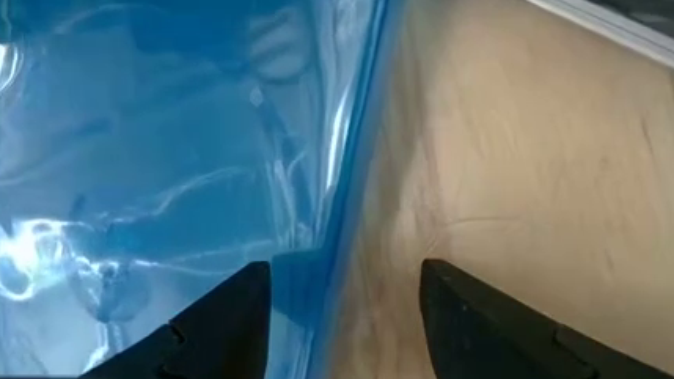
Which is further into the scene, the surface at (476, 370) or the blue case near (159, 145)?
the blue case near (159, 145)
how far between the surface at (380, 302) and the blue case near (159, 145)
around 72 mm
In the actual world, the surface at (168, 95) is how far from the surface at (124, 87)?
around 16 mm
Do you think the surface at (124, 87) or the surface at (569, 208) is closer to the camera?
the surface at (569, 208)
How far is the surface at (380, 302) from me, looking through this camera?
around 120 mm
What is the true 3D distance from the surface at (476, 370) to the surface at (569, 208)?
around 41 mm
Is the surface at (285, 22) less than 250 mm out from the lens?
yes
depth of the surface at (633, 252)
around 99 mm
